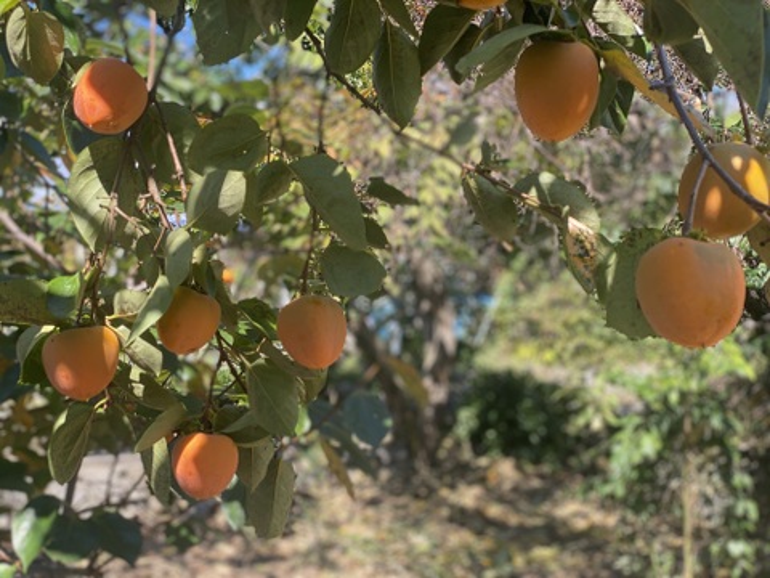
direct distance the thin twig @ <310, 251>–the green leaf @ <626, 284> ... 293 mm
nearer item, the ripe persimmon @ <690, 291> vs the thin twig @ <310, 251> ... the ripe persimmon
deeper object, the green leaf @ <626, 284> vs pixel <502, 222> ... pixel <502, 222>
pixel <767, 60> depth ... 906 mm
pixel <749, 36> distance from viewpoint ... 889 mm
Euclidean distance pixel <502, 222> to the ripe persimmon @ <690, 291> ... 336 mm
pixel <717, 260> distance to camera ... 909 mm
